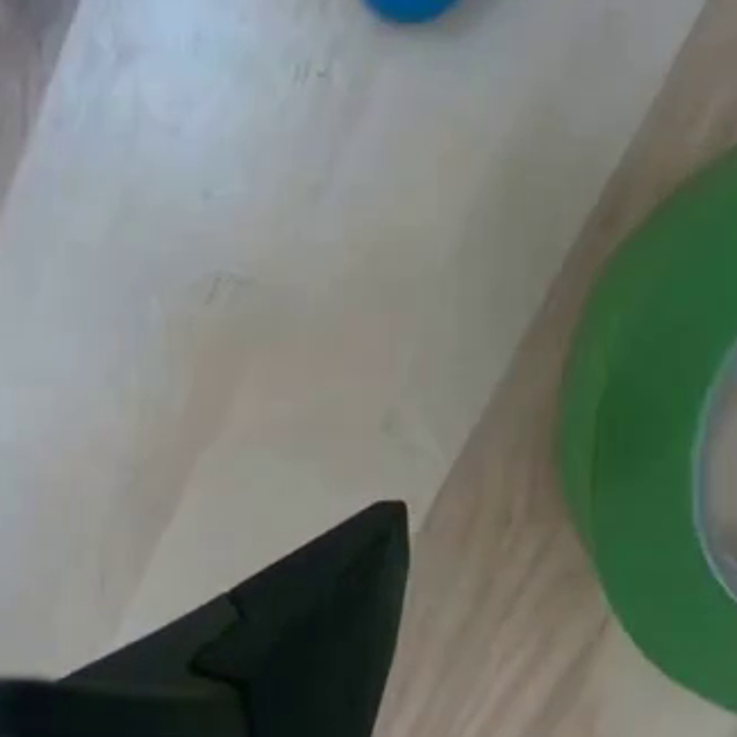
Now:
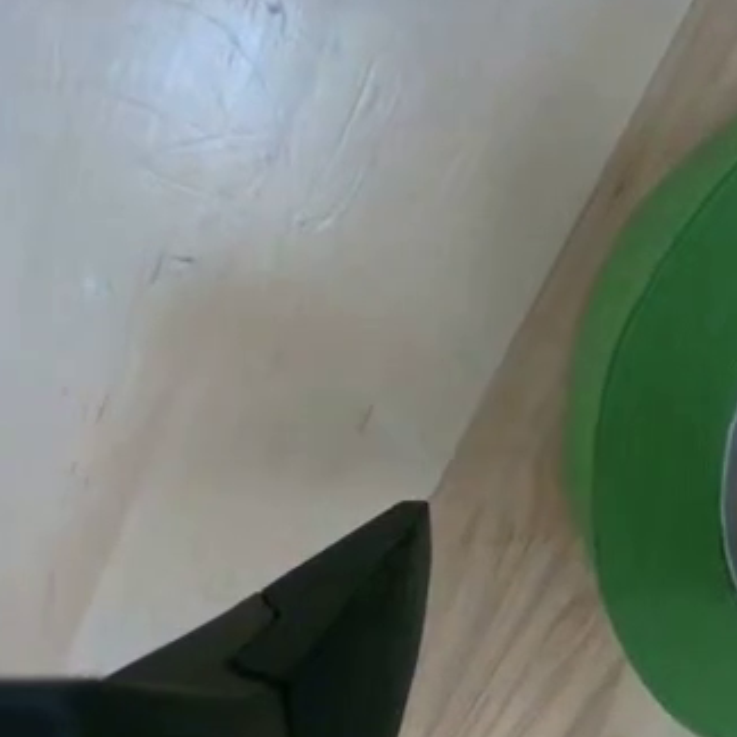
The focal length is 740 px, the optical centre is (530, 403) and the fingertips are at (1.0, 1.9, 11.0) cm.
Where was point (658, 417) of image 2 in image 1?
[643, 416]
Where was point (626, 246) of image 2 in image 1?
[616, 270]
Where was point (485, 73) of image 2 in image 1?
[499, 122]
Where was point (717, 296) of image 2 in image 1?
[691, 318]
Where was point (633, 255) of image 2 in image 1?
[623, 280]
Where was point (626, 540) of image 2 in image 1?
[615, 521]
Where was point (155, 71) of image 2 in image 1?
[219, 121]
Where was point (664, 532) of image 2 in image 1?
[647, 513]
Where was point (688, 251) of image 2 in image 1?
[670, 276]
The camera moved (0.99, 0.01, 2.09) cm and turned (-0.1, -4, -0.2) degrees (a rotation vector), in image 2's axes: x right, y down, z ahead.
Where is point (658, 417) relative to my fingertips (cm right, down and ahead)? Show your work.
Match in image 1: (643, 416)
Lens distortion: small
With the camera's turn undone = (643, 416) rotated by (0.1, 4, 0.2) degrees = (696, 415)
Parallax in x = 696 - 658 = 38 px
Pixels from centre = 696 - 530 = 166 px
Depth = (focal length × move right - pixels from centre × move ahead) / parallax = (740 × 0.99 - 166 × 2.09) / 38 = (732.6 - 346.94) / 38 = 385.66 / 38 = 10.1 cm
Right of the camera = (x - centre x) × depth / focal length = (658 - 530) × 10.1 / 740 = 1.7 cm
Down from the camera = (y - centre y) × depth / focal length = (417 - 403) × 10.1 / 740 = 0.2 cm
Offset = (right, down, depth) - fingertips = (1.7, 0.2, 10.1) - (1.0, 1.9, 11.0) = (0.7, -1.7, -0.9) cm
Is that point where the fingertips would close? no
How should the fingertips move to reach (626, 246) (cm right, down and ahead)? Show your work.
Match in image 1: (616, 270)
Lens distortion: small
With the camera's turn undone = (616, 270) rotated by (0.1, 4, 0.2) degrees = (669, 268)
Parallax in x = 669 - 626 = 43 px
Pixels from centre = 669 - 530 = 139 px
Depth = (focal length × move right - pixels from centre × move ahead) / parallax = (740 × 0.99 - 139 × 2.09) / 43 = (732.6 - 290.51) / 43 = 442.09 / 43 = 10.3 cm
Right of the camera = (x - centre x) × depth / focal length = (626 - 530) × 10.3 / 740 = 1.3 cm
Down from the camera = (y - centre y) × depth / focal length = (246 - 403) × 10.3 / 740 = -2.2 cm
Offset = (right, down, depth) - fingertips = (1.3, -2.2, 10.3) - (1.0, 1.9, 11.0) = (0.3, -4.1, -0.7) cm
Is that point where the fingertips would close? no
